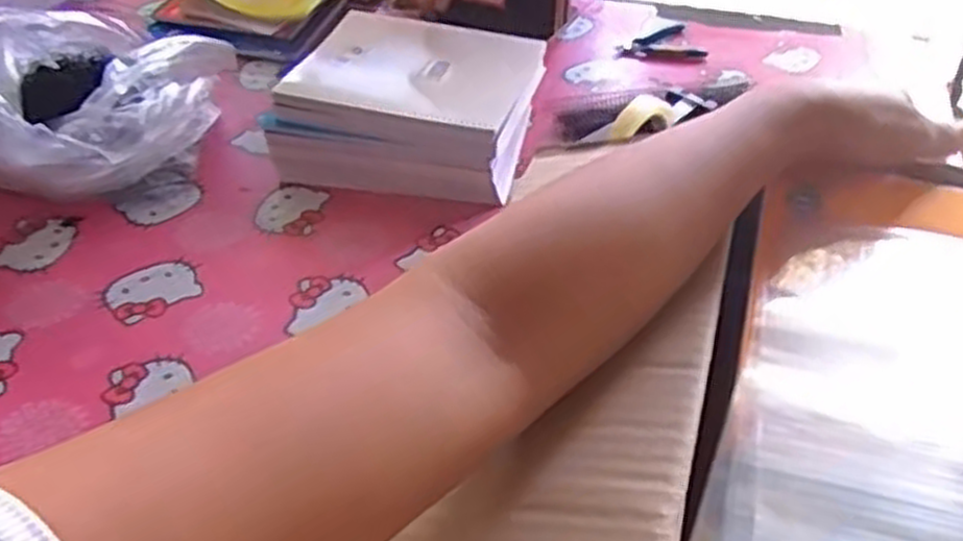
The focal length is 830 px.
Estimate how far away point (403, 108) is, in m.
0.911
